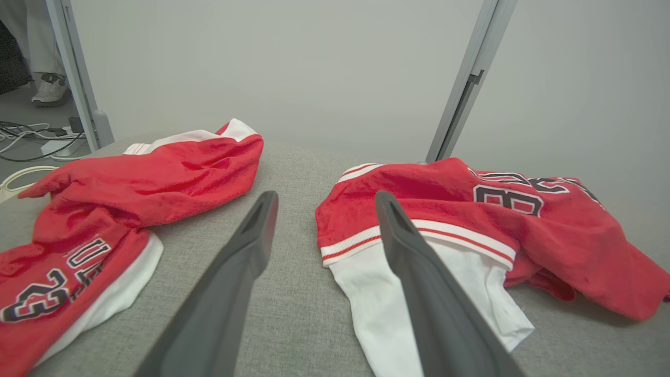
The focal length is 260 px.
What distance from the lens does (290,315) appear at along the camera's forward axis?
0.178 m

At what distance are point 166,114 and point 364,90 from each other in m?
0.574

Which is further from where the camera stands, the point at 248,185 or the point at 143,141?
the point at 143,141

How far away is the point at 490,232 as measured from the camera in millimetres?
204

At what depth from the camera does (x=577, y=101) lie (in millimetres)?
629

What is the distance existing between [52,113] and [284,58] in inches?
60.60

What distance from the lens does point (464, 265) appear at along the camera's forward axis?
0.196m

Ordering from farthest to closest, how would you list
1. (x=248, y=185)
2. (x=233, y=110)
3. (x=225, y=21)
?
(x=233, y=110), (x=225, y=21), (x=248, y=185)

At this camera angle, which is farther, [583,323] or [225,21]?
[225,21]

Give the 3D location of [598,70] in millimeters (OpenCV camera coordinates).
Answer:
(641, -267, 589)

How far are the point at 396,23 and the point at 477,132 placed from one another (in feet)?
1.169

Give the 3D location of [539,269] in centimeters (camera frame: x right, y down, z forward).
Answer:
(17.1, 7.4, 20.8)

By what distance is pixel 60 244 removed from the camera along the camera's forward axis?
6.76 inches

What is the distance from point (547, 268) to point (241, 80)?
714 mm

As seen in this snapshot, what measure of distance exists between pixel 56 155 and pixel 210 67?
0.878m

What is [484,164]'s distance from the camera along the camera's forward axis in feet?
2.418

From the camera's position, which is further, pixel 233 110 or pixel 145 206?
pixel 233 110

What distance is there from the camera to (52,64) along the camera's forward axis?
1311mm

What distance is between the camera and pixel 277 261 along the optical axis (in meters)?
0.213

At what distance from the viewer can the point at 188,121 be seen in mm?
744

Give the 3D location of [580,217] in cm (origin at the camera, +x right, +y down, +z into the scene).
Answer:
(21.5, 3.2, 21.6)

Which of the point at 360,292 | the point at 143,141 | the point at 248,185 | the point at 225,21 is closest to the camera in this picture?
the point at 360,292

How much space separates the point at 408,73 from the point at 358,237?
551 millimetres
